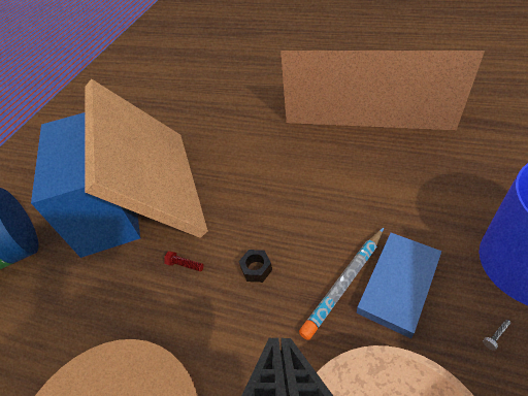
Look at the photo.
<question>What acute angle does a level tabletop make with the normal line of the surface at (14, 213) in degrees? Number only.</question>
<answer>0</answer>
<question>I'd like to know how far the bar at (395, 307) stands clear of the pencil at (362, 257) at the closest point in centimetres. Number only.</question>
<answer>0.5</answer>
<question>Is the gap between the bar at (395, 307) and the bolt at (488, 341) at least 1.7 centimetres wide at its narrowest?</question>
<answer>yes</answer>
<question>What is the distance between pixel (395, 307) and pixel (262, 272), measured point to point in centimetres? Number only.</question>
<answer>8.4</answer>
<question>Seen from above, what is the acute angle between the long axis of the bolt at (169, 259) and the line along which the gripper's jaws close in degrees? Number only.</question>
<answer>21</answer>
